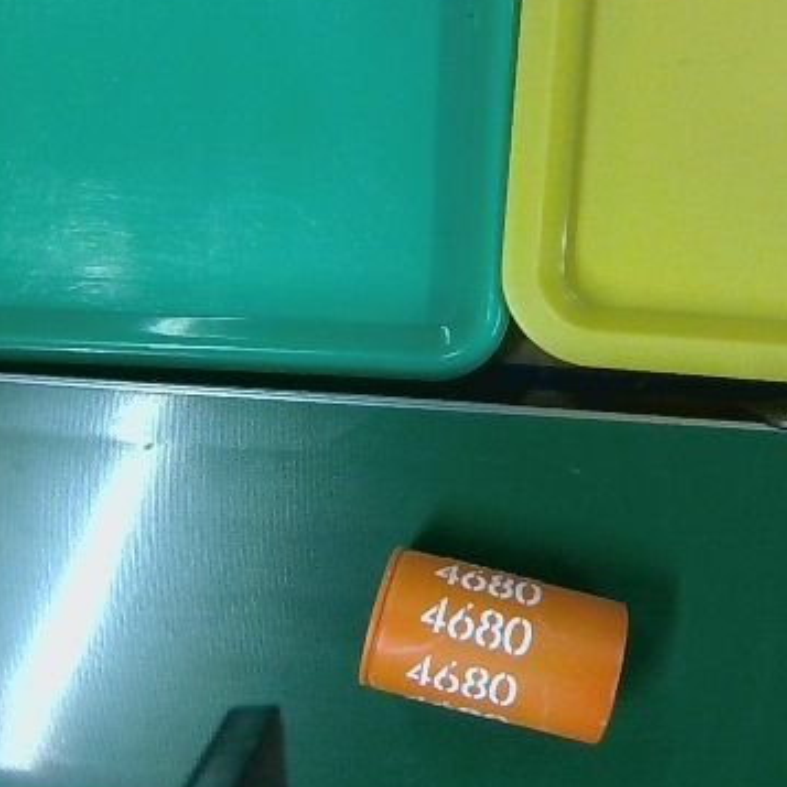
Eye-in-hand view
To get the green tray at (197, 67) out of the picture by the longest sideways route, do I slide it left or right? Answer: right
If something struck the green tray at (197, 67) on its left as seen in the photo, would the green tray at (197, 67) move toward the edge or the middle of the frame? Answer: the middle
